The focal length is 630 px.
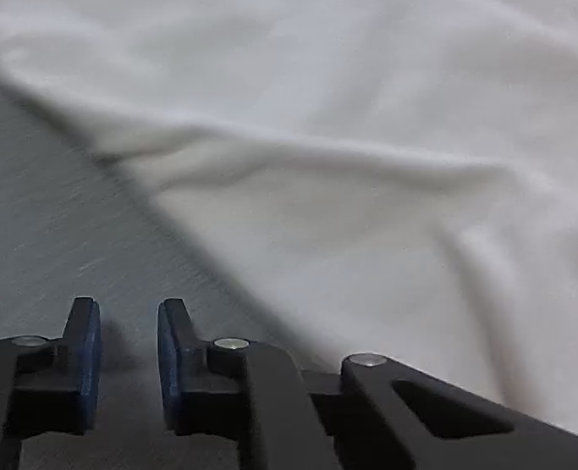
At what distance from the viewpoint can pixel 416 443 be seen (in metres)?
0.078

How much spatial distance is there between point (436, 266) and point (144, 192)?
0.315 ft

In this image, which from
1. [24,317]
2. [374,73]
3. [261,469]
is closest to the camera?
[261,469]

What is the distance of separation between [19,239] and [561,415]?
7.40 inches

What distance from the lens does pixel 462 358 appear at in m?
0.192

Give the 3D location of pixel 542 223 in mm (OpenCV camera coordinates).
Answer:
(87, -2, 203)

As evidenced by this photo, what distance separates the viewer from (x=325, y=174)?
0.195 m

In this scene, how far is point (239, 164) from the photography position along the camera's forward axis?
0.195m

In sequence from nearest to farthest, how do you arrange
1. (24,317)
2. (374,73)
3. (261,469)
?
(261,469)
(24,317)
(374,73)

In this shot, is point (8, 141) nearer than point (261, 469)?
No

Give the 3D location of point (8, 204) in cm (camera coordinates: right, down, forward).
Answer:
(-9.0, -0.9, 18.9)

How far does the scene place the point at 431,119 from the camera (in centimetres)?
20.6

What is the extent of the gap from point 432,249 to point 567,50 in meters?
0.097

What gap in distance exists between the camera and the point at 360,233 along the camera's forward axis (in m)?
0.196

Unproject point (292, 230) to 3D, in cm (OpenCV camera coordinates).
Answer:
(0.1, -0.1, 19.5)

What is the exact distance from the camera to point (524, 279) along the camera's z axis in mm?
198

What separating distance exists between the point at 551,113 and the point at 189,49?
0.436 feet

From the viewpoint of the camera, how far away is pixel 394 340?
190 mm

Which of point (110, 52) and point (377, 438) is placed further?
point (110, 52)

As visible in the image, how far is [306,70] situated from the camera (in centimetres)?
20.4

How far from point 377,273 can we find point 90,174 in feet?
0.317

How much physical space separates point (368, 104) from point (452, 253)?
0.055 metres
